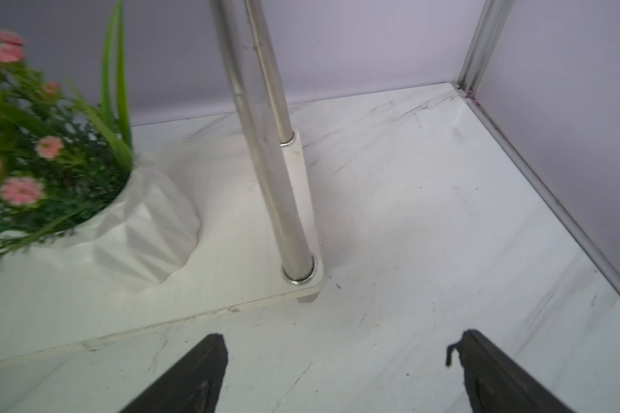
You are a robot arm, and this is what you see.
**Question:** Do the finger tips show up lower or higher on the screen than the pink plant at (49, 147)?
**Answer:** lower

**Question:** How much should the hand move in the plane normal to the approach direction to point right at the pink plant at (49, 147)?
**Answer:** left 14.1 cm, then up 5.7 cm

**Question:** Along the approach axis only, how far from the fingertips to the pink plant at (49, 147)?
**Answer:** 5.5 cm

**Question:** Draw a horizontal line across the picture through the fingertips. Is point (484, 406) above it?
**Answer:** no

